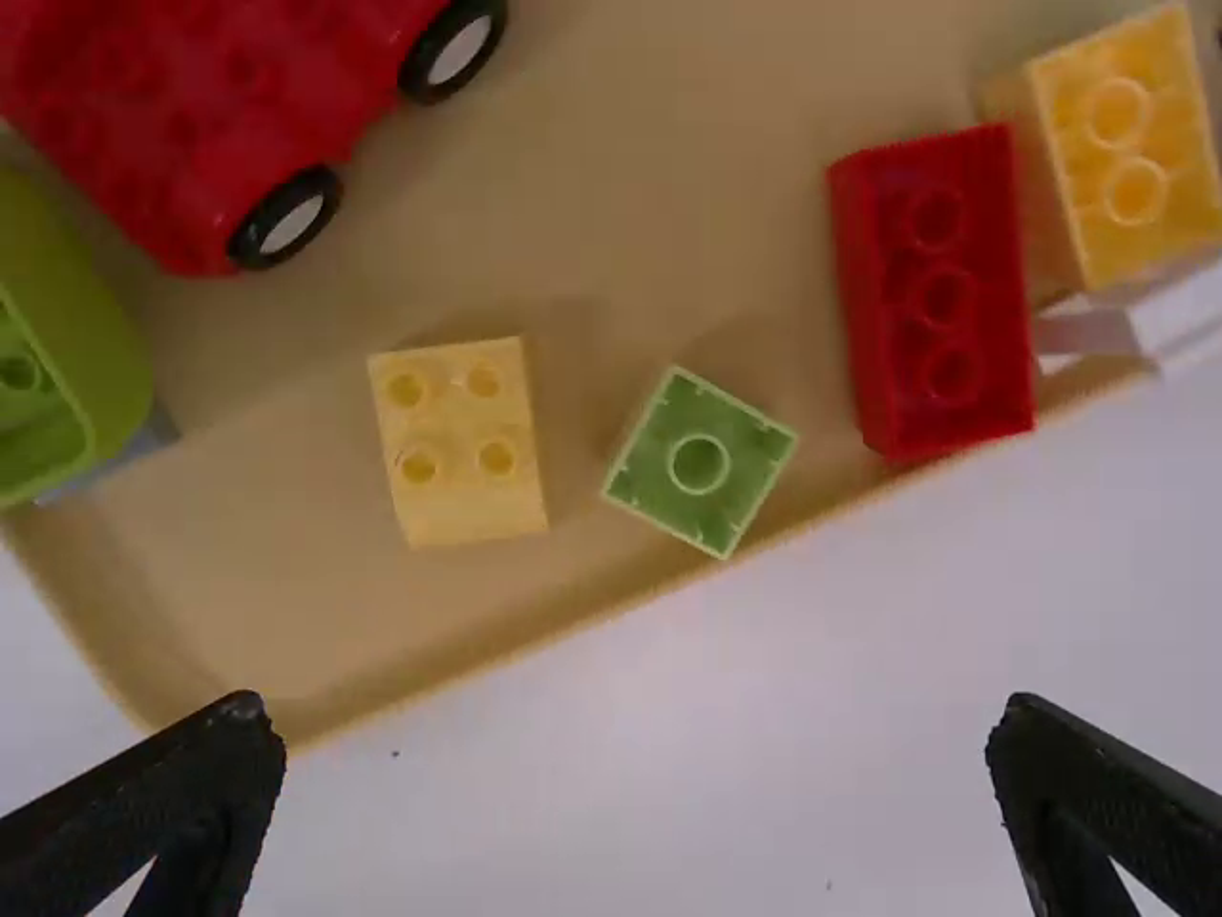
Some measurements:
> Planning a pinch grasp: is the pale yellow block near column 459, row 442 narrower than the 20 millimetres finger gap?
no
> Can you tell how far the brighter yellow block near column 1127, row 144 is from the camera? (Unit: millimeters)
152 millimetres
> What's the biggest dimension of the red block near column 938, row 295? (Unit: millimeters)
67 millimetres
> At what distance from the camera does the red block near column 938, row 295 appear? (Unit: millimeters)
159 millimetres
